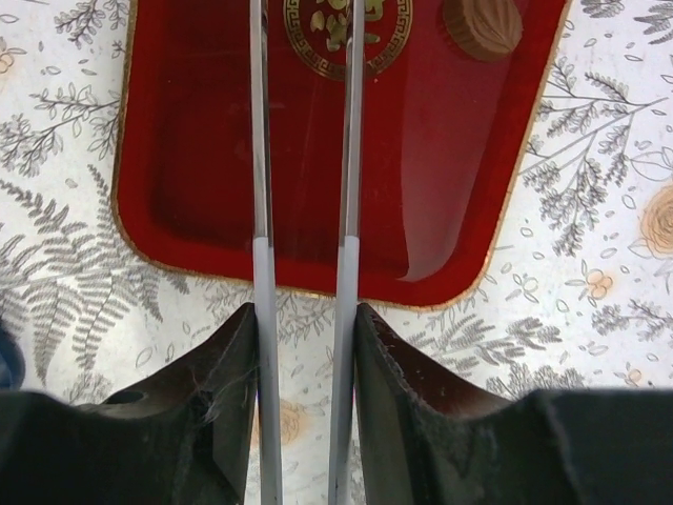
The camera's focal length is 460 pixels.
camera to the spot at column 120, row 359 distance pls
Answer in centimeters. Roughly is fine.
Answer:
Around 22 centimeters.
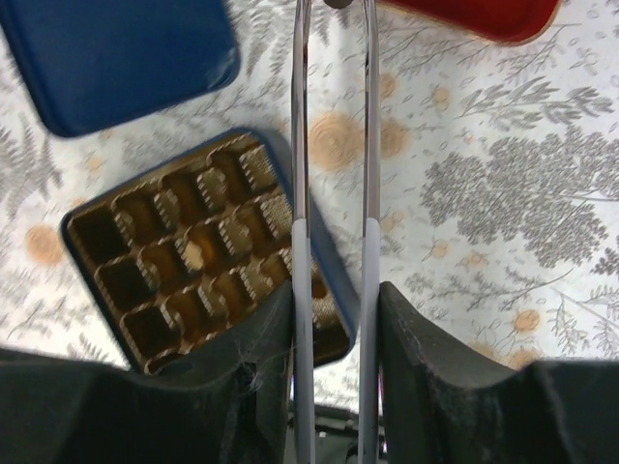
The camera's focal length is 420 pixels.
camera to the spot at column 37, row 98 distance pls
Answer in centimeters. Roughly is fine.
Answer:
Around 37 centimeters.
